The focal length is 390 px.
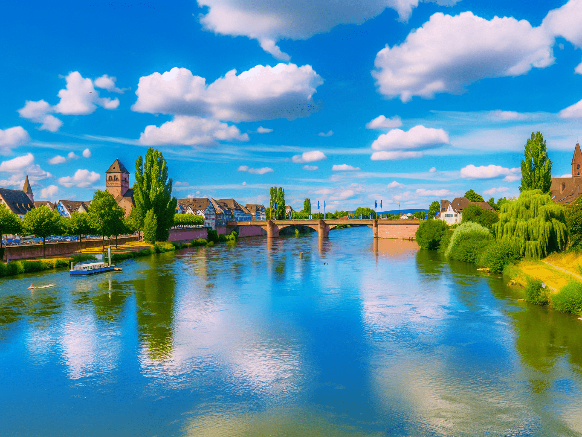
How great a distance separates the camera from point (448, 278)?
3935cm

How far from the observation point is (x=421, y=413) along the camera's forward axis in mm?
13173

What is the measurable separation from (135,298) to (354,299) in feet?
57.8

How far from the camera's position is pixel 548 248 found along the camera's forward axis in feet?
125

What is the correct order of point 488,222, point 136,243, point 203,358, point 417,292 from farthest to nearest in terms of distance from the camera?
1. point 136,243
2. point 488,222
3. point 417,292
4. point 203,358

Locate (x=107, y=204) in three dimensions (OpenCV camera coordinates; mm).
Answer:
(-29994, -2323, 63923)

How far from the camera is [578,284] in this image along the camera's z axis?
24946 mm

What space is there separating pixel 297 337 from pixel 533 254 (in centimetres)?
2836

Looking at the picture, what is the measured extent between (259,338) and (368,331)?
20.4 ft

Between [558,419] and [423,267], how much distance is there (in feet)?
119

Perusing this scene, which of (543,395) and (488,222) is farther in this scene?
(488,222)

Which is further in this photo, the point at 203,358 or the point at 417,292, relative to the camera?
the point at 417,292

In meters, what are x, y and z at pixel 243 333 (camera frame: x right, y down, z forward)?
(-2.72, 6.52, 22.29)

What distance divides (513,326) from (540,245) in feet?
60.2

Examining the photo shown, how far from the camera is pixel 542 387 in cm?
1500

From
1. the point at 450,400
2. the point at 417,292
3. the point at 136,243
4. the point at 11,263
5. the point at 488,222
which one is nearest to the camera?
the point at 450,400

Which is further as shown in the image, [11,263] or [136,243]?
[136,243]

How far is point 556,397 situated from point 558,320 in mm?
11634

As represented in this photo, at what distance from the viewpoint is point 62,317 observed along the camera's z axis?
1011 inches

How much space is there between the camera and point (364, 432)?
39.8ft

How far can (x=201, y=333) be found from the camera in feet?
73.3

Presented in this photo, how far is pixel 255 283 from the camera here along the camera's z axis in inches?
1523

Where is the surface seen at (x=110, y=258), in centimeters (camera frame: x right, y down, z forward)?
(-2377, 532, 5161)
